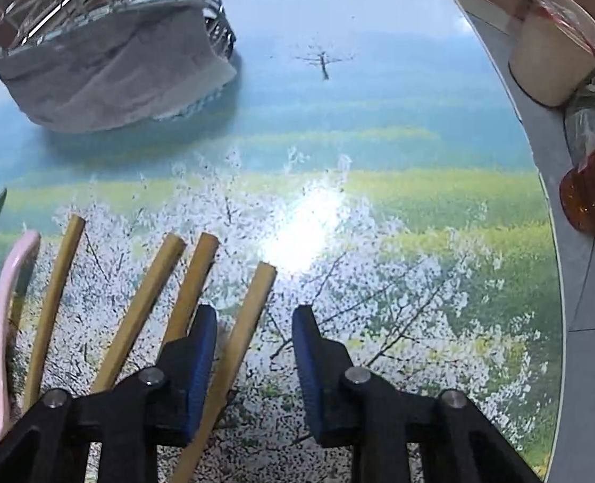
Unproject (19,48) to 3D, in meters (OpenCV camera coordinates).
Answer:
(-0.130, -0.093, 0.092)

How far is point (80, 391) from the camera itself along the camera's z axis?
0.419ft

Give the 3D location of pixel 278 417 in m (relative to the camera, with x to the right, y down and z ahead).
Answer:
(-0.006, 0.075, 0.125)

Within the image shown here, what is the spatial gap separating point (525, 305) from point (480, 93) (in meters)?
0.123

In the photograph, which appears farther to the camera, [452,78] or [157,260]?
[452,78]

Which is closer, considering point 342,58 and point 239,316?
point 239,316

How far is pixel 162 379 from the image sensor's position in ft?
0.237

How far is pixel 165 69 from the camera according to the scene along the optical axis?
0.122 m

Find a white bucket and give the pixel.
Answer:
[557,45]

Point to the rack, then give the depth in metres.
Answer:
[99,28], 0.092 metres

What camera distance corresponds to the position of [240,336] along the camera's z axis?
0.132m

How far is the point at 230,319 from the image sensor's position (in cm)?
13.7

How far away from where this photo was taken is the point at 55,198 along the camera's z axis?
15.7 cm

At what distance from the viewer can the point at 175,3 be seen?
0.098m

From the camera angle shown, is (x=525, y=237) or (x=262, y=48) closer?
(x=525, y=237)

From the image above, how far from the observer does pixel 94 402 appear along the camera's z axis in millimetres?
60

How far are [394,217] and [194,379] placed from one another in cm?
10.8

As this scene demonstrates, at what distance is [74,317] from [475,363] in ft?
0.648

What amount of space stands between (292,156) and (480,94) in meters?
0.125
